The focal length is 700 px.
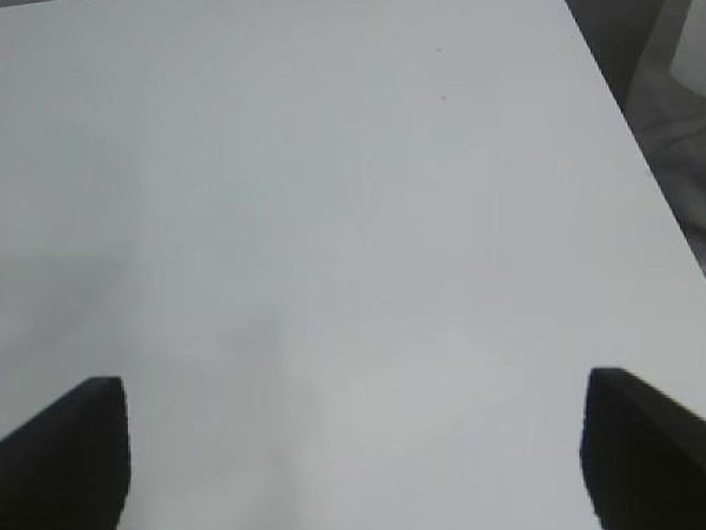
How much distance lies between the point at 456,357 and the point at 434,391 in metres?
0.025

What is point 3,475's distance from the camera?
0.087 metres

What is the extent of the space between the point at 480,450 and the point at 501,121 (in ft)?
0.838

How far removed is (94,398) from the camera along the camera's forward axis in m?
0.108

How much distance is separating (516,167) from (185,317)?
0.241 meters

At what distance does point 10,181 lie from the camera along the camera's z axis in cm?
48.2

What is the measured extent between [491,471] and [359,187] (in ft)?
0.677

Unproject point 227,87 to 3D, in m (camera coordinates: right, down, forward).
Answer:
(-0.098, -0.139, 0.546)

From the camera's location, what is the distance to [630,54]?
0.822 metres

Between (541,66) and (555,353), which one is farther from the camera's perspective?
(541,66)

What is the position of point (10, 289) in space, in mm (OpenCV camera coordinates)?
(-205, 15, 422)

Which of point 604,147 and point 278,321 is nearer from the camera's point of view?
point 278,321

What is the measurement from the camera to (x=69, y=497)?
0.099 meters

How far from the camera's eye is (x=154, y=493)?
1.124 feet

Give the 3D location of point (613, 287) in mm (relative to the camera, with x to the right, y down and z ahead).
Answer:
(151, 13, 416)

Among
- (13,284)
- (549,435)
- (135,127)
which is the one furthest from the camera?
(135,127)

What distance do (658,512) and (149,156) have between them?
0.453 m

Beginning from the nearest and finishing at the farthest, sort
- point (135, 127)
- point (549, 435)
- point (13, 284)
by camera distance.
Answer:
point (549, 435)
point (13, 284)
point (135, 127)

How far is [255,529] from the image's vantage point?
13.05 inches

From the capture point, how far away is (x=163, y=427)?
36.4cm

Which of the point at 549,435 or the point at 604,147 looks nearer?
the point at 549,435

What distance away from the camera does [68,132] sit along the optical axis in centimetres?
51.5

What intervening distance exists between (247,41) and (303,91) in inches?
3.39
